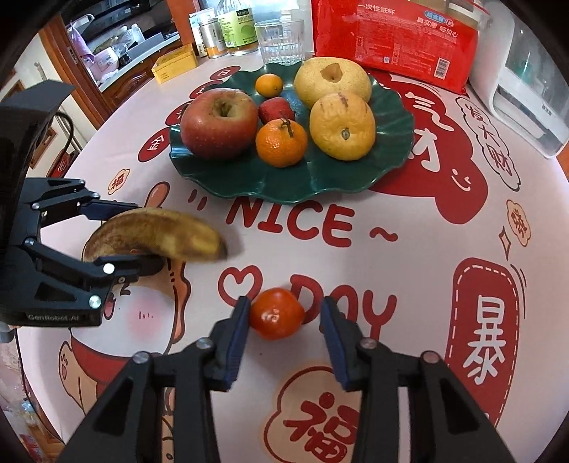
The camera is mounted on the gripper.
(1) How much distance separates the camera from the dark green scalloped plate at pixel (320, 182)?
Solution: The depth is 14.4 centimeters.
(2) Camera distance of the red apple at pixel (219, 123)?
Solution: Roughly 13.4 centimeters from the viewpoint.
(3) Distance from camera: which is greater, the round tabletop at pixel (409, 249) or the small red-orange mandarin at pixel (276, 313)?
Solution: I think the round tabletop.
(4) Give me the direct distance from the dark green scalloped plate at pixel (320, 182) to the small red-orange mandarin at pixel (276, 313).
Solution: About 9.1 centimeters, straight-line.
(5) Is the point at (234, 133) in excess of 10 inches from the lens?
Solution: no
